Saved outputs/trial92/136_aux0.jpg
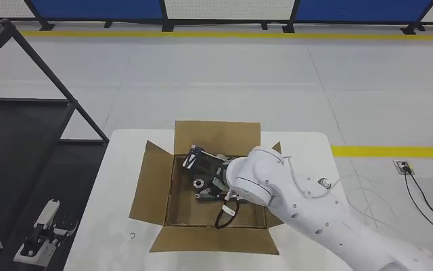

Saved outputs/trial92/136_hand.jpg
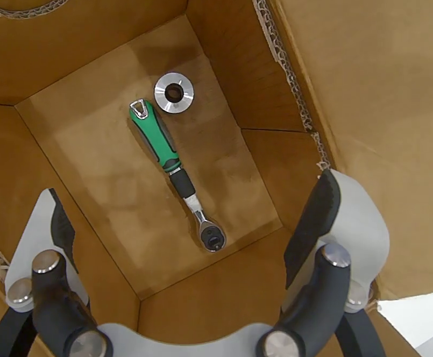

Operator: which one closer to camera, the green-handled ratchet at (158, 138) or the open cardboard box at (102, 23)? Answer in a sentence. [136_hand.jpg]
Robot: The green-handled ratchet at (158, 138) and the open cardboard box at (102, 23) differ in depth, and the closer of them is the open cardboard box.
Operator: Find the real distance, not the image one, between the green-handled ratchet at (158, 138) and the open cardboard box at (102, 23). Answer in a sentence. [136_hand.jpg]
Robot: The real-world distance between the green-handled ratchet at (158, 138) and the open cardboard box at (102, 23) is approximately 12.4cm.
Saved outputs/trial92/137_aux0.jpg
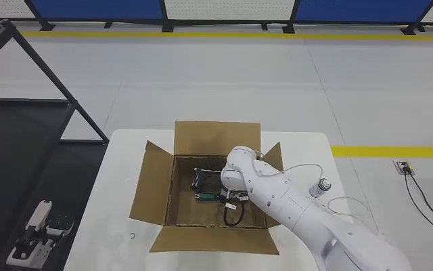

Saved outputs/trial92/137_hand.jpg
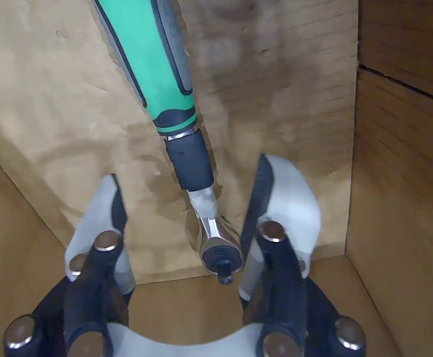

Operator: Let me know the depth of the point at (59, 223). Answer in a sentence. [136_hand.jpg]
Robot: Measured from the camera, the point at (59, 223) is 10.4cm away.
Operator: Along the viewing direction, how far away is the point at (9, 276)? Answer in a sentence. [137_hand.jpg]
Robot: The point at (9, 276) lies at roughly 15.2cm from the camera.
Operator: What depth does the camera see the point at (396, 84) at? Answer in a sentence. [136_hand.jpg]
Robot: The point at (396, 84) has a depth from the camera of 15.0cm.
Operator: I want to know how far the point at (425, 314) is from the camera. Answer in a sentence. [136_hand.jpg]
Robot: The distance between the lens and the point at (425, 314) is 45.8cm.
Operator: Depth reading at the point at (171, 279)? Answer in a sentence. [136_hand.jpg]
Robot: The z-distance from the camera to the point at (171, 279) is 34.8cm.
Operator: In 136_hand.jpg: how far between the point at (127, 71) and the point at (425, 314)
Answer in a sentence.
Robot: The segment joining the point at (127, 71) and the point at (425, 314) has a length of 60.6cm.
